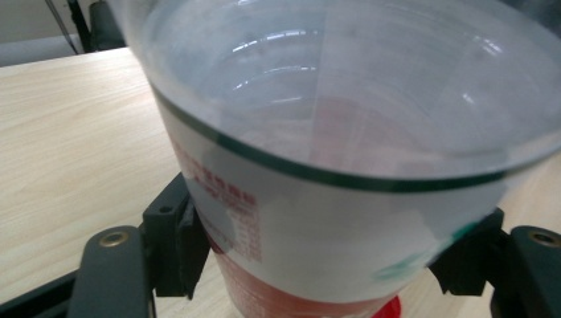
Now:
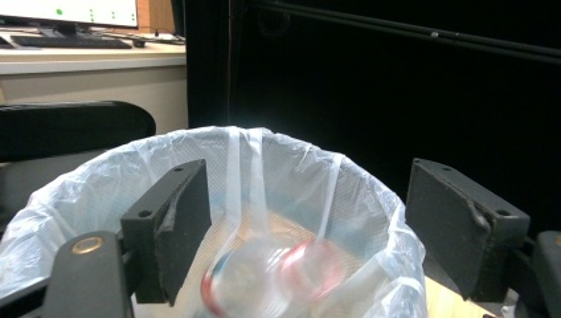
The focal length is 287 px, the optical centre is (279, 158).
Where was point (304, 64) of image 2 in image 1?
out of view
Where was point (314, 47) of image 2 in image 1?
out of view
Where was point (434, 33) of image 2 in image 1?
out of view
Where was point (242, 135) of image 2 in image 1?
out of view
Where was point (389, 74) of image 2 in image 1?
out of view
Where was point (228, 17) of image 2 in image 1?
out of view
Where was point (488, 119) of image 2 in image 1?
out of view
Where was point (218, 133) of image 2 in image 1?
out of view
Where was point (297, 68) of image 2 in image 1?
out of view
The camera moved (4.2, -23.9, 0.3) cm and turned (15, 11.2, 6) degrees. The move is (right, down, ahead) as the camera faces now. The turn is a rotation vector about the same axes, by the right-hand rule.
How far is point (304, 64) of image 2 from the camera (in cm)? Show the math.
Match in image 1: out of view, so can't triangulate
Depth: about 133.9 cm
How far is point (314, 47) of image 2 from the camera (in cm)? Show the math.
Match in image 1: out of view, so can't triangulate
Depth: about 129.0 cm
